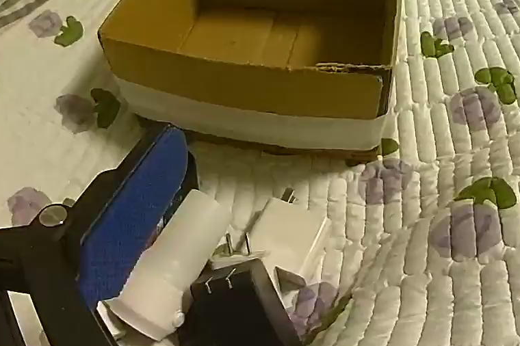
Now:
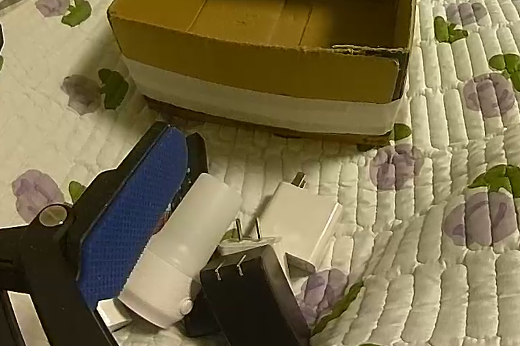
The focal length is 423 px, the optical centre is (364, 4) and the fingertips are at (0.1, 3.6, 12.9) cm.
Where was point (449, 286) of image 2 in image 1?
[435, 296]
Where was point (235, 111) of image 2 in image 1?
[224, 129]
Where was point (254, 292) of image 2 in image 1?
[244, 305]
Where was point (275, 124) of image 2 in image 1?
[264, 141]
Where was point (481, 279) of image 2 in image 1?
[466, 290]
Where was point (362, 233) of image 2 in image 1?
[352, 247]
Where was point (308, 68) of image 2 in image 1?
[295, 85]
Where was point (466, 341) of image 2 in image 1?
out of view
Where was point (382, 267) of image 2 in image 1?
[369, 280]
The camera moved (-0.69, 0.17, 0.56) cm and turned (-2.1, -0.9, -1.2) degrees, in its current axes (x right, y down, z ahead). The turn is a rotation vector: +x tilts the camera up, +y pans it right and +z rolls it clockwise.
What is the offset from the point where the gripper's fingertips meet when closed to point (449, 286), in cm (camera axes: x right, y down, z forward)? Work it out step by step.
In image 1: (435, 296)
Lens distortion: too large to triangulate
Depth ~ 17.3 cm
Right of the camera ~ 4.2 cm
Down from the camera ~ 14.0 cm
Offset = (right, down, depth) - fingertips = (4.2, 14.0, 17.3) - (0.1, 3.6, 12.9) = (4.1, 10.4, 4.4) cm
Would the fingertips close on that exact spot? no
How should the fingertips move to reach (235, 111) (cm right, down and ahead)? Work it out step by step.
In image 1: (224, 129)
Lens distortion: too large to triangulate
Depth ~ 30.0 cm
Right of the camera ~ -9.7 cm
Down from the camera ~ 8.0 cm
Offset = (right, down, depth) - fingertips = (-9.7, 8.0, 30.0) - (0.1, 3.6, 12.9) = (-9.8, 4.4, 17.1) cm
Would the fingertips close on that exact spot? no
